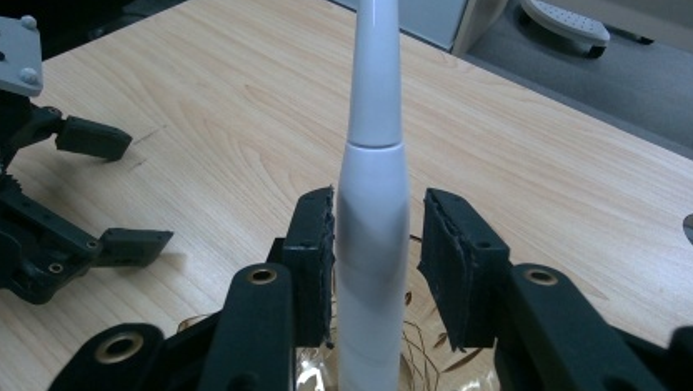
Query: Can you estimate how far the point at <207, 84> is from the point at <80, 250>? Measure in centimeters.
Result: 20.3
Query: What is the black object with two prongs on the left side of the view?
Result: Another robot gripper.
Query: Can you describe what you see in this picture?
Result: A smooth white stick-like object stands upright between the black jaws of my gripper, with a clear patterned container below it and another black gripper to the left on a wooden-looking table.
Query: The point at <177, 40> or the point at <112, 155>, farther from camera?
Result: point at <177, 40>
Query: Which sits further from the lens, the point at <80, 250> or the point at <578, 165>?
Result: point at <578, 165>
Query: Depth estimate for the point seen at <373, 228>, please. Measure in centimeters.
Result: 9.0
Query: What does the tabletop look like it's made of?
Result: It looks like wood or a wood-grain laminate.
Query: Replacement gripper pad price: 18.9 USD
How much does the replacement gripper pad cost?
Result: The replacement gripper pad costs 18.9 USD.
